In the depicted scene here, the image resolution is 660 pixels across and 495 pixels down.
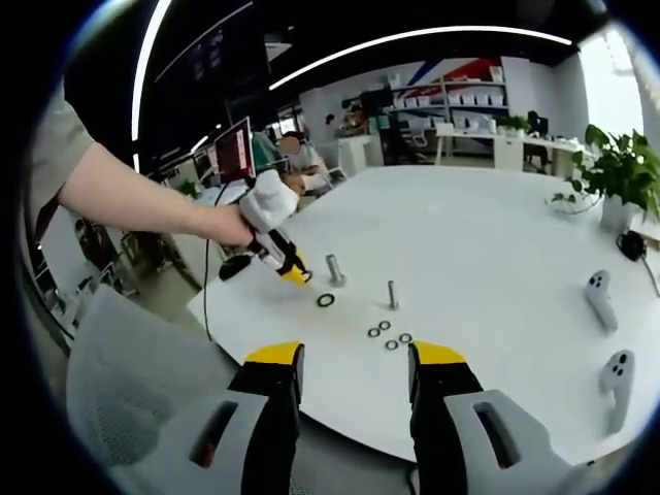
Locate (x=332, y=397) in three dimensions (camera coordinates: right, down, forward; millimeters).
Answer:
(-19, 195, 238)

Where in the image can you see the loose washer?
(326,300)

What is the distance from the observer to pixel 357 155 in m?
3.501

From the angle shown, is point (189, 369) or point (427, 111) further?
point (427, 111)

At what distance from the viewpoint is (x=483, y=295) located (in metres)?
0.314

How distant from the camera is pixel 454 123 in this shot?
158.49 inches

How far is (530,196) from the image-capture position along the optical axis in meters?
0.564

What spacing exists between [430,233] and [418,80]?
552.9cm

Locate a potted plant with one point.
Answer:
[619,174]

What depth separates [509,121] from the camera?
2.061 m

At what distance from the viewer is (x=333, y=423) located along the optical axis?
0.205 metres

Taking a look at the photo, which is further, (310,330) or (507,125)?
(507,125)

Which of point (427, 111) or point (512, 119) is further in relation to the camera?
point (427, 111)

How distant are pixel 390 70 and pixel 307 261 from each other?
5873 mm

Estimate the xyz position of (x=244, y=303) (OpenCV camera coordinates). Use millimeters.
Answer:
(-228, 124, 441)

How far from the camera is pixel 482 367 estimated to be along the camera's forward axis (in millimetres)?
215

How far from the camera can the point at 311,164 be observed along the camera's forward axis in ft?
7.448

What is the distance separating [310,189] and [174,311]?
200.0 centimetres

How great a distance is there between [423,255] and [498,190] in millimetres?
502
